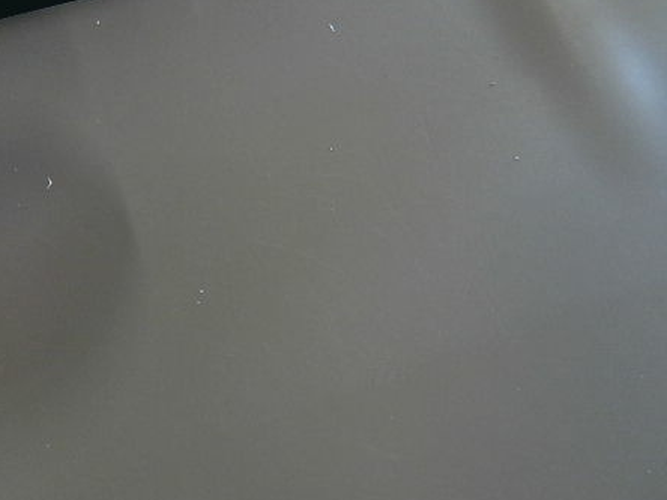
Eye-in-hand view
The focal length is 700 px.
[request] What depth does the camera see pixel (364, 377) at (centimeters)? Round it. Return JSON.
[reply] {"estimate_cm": 41}
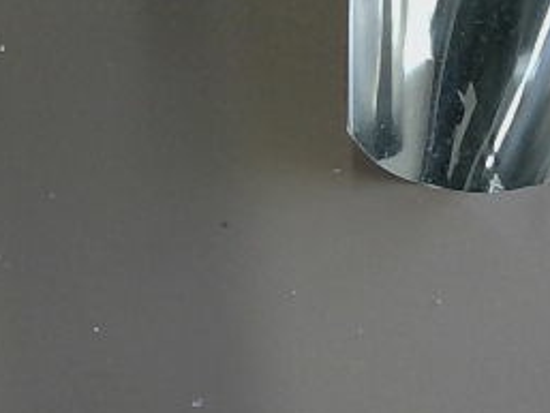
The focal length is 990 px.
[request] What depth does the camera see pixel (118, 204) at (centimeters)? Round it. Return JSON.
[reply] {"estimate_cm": 35}
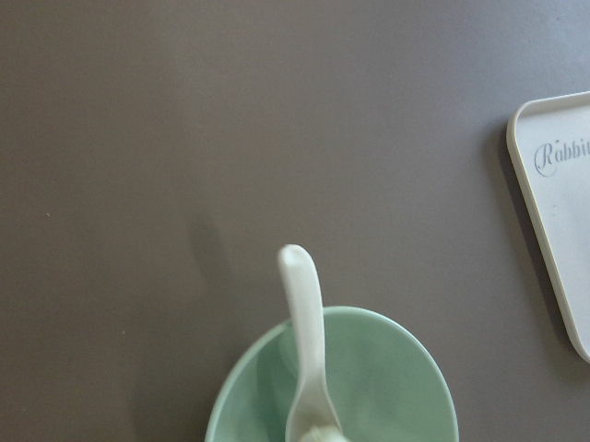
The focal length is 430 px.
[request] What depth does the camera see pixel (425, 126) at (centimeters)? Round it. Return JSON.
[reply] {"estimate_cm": 33}
